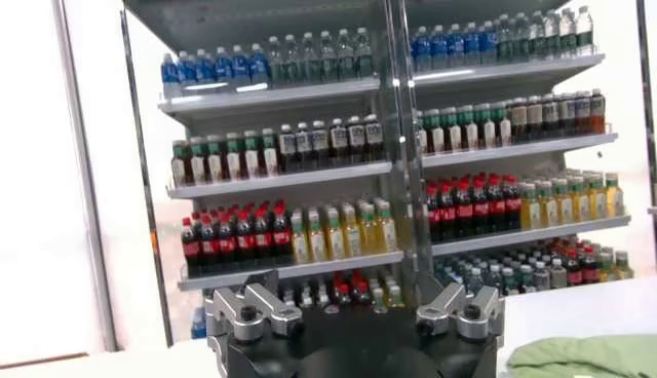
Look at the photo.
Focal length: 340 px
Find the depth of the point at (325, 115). ~5.2 feet
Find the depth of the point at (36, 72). ~5.8 feet
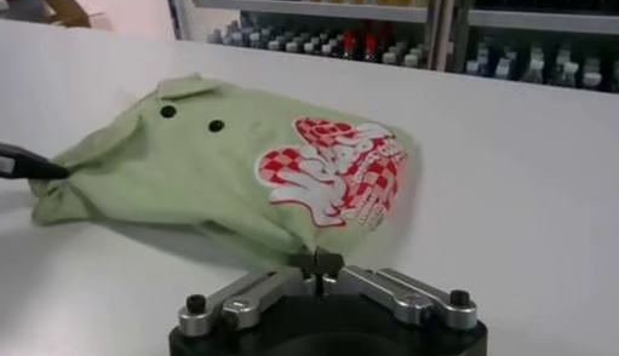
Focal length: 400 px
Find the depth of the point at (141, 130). ~1.2 feet
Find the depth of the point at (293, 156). ~1.0 feet
